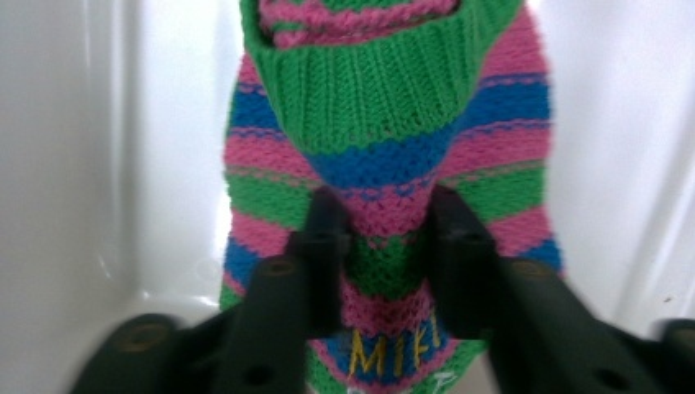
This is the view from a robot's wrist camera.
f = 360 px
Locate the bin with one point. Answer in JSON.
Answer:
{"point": [105, 164]}
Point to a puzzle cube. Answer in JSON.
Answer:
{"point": null}
